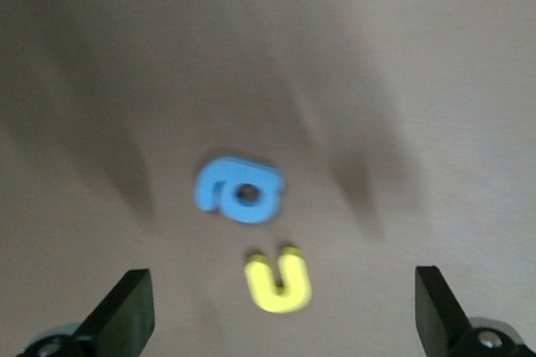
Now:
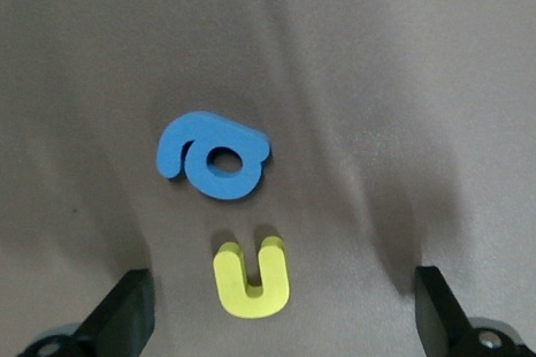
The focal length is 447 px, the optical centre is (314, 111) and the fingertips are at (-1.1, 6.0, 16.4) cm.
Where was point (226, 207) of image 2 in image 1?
[252, 229]
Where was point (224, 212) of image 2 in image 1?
[252, 232]
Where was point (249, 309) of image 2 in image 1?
[278, 305]
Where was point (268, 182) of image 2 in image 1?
[285, 208]
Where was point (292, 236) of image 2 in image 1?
[307, 247]
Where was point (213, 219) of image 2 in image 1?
[243, 238]
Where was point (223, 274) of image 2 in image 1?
[255, 280]
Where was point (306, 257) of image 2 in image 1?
[321, 262]
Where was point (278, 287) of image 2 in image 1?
[299, 286]
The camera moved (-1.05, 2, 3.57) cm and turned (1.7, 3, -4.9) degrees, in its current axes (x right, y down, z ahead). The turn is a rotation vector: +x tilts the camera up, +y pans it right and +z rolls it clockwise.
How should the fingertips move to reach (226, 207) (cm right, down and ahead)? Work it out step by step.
Same point in image 1: (252, 229)
Lens distortion: small
With the camera's turn undone = (252, 229) rotated by (-1.7, -3, 4.9) degrees = (217, 238)
Disparity in y = 238 - 207 = 31 px
Pixels from centre = 238 - 111 = 127 px
Depth = (focal length * move down - pixels from centre * move ahead) / disparity = (447 * 2 - 127 * 3.57) / 31 = (894 - 453.39) / 31 = 440.61 / 31 = 14.2 cm
Right of the camera = (x - centre x) * depth / focal length = (226 - 314) * 14.2 / 447 = -2.8 cm
Down from the camera = (y - centre y) * depth / focal length = (207 - 111) * 14.2 / 447 = 3.0 cm
Offset = (right, down, depth) - fingertips = (-2.8, 3.0, 14.2) - (-1.1, 6.0, 16.4) = (-1.7, -3.0, -2.2) cm
Between the fingers? no
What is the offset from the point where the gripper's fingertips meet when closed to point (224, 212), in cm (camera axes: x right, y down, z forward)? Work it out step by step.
Same point in image 1: (252, 232)
Lens distortion: small
With the camera's turn undone = (252, 232) rotated by (-1.7, -3, 4.9) degrees = (216, 241)
Disparity in y = 241 - 212 = 29 px
Pixels from centre = 241 - 111 = 130 px
Depth = (focal length * move down - pixels from centre * move ahead) / disparity = (447 * 2 - 130 * 3.57) / 29 = (894 - 464.1) / 29 = 429.9 / 29 = 14.8 cm
Right of the camera = (x - centre x) * depth / focal length = (224 - 314) * 14.8 / 447 = -3.0 cm
Down from the camera = (y - centre y) * depth / focal length = (212 - 111) * 14.8 / 447 = 3.3 cm
Offset = (right, down, depth) - fingertips = (-3.0, 3.3, 14.8) - (-1.1, 6.0, 16.4) = (-1.9, -2.7, -1.6) cm
Between the fingers? no
